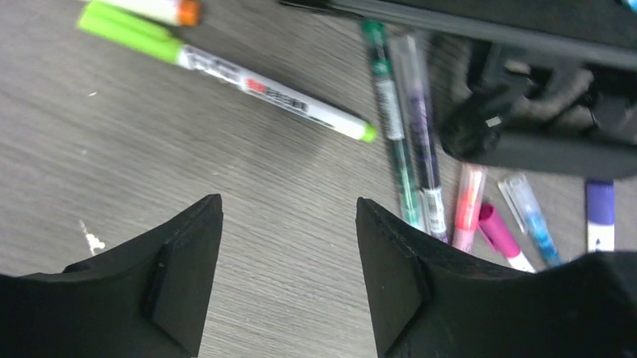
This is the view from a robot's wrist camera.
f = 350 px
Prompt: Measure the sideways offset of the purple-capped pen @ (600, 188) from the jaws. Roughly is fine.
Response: 184mm right

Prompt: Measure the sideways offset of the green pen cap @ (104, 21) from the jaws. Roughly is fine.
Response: 75mm left

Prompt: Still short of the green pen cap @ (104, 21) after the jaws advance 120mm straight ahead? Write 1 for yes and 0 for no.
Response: 0

